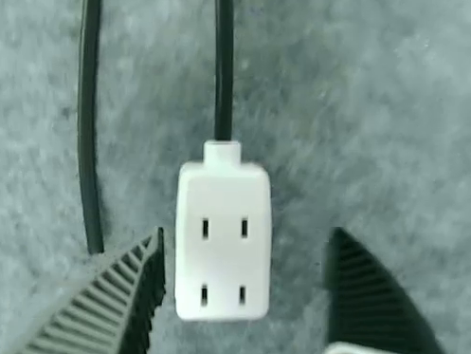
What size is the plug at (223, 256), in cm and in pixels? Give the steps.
Physical size ≈ 5.4 cm
Endpoints: (222, 320), (225, 141)
Size in the image = √((225 - 222)² + (320 - 141)²) = 179 px
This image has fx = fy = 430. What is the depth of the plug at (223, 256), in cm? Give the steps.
Distance = focal length · physical size / size in the image = 430 · 5.4 / 179 = 13.0 cm
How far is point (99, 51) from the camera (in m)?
0.144
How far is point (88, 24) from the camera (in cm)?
14.1
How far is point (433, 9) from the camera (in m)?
0.146
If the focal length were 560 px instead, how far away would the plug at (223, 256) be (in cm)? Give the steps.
Distance = focal length · physical size / size in the image = 560 · 5.4 / 179 = 16.9 cm
